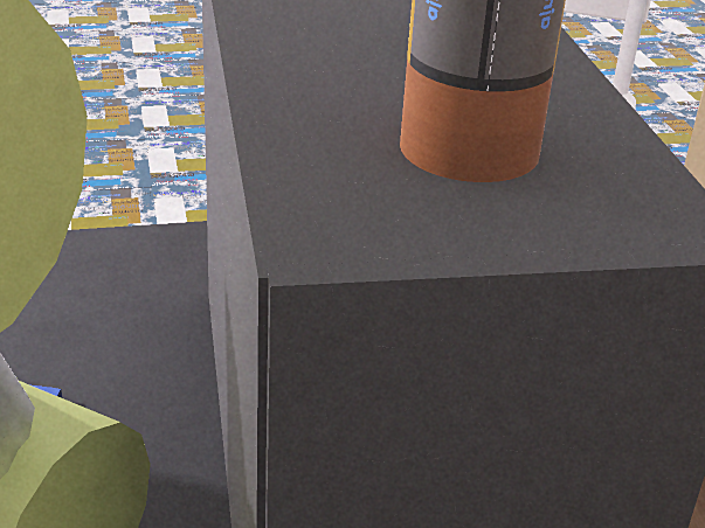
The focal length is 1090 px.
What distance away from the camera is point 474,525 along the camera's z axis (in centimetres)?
45.5

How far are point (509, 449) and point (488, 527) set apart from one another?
0.044 metres

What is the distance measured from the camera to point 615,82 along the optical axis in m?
1.864

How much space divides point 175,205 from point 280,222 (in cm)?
200.9

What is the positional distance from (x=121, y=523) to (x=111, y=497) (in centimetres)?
2.2

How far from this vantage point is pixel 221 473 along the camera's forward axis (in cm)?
69.9

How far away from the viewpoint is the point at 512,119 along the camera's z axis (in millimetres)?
431

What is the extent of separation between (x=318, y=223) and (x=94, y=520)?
17.8cm

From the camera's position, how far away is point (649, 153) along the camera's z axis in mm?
474

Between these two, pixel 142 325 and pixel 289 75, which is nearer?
pixel 289 75

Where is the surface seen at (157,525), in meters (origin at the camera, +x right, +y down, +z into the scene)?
(-0.118, 0.158, 0.659)

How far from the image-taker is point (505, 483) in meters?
0.444

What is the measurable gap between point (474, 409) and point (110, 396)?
1.319 feet

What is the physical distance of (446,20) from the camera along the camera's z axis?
413 millimetres

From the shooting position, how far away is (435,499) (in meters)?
0.442

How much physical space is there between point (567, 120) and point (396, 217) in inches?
4.90

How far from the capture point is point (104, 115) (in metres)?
2.738

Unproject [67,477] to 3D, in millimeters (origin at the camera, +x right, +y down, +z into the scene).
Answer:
(-118, 88, 449)

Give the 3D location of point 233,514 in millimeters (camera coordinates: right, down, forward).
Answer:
(-69, 146, 633)
